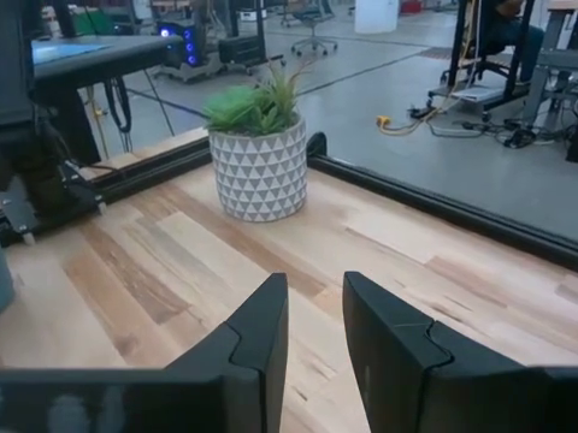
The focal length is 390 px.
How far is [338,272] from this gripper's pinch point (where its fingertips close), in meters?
0.348

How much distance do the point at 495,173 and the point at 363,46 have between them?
368.2 cm

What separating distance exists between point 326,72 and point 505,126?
7.787ft

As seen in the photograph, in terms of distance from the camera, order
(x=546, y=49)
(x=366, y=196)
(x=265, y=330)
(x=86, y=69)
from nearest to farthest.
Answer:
1. (x=265, y=330)
2. (x=366, y=196)
3. (x=86, y=69)
4. (x=546, y=49)

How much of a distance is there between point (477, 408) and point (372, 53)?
221.49 inches

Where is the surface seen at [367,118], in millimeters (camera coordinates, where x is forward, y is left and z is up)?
(3404, -680, 847)

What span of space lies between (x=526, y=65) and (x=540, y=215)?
184.6cm

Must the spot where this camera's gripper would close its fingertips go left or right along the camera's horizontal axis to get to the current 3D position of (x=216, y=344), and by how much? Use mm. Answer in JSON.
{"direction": "left", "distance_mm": 20}

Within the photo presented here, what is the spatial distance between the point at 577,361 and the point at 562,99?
3.206 meters

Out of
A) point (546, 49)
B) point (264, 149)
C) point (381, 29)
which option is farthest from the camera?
point (381, 29)

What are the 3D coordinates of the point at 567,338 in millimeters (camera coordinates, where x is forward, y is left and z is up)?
(357, -253, -111)

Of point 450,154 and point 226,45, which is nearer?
point 450,154

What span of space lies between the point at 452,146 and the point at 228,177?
262.0cm

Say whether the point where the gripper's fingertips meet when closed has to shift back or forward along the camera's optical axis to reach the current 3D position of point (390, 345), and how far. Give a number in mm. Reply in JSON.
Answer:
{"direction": "back", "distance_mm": 36}

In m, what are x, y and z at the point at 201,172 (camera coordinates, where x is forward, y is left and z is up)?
(0.697, 0.156, 0.078)

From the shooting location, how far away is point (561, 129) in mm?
2789

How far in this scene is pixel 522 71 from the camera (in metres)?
3.247

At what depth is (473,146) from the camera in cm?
275.9

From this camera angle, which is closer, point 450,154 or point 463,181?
point 463,181

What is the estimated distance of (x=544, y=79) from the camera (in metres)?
2.801

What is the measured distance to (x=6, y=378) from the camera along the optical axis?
3.5 cm

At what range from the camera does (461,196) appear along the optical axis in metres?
2.199

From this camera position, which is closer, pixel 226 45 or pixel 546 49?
pixel 546 49

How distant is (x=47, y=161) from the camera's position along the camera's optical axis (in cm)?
53.0

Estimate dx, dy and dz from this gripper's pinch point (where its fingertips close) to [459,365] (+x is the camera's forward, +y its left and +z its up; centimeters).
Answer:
(-5.1, -1.8, -0.3)

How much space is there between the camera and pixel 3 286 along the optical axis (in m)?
0.420

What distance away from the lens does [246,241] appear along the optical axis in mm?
512
